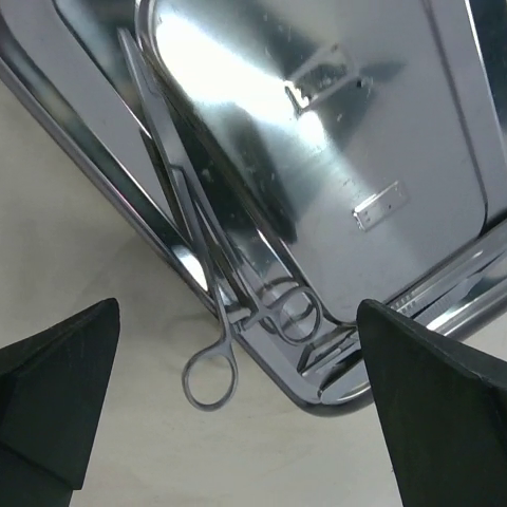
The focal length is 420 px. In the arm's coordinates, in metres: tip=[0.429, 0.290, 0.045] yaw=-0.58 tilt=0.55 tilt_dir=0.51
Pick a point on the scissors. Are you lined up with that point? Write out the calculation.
Scissors: pixel (199, 216)
Spot straight below the gripper: (223, 283)
Gap right in the picture ≈ -0.009 m
Gap up in the picture ≈ 0.030 m
Picture right, in the arm's axes = (cos(yaw), sin(yaw)) = (cos(-0.58), sin(-0.58)) = (0.836, -0.548)
Picture up, in the arm's axes = (-sin(yaw), cos(yaw)) = (0.548, 0.836)
Move = gap right × picture right + gap up × picture up = -0.009 × (0.836, -0.548) + 0.030 × (0.548, 0.836) = (0.009, 0.030) m
Target = tip + move = (0.429, 0.290) + (0.009, 0.030) = (0.438, 0.320) m
Length of the move = √(0.009² + 0.030²) = 0.031 m
Lined up (within 0.02 m)? 0.031 ≥ 0.02, so no
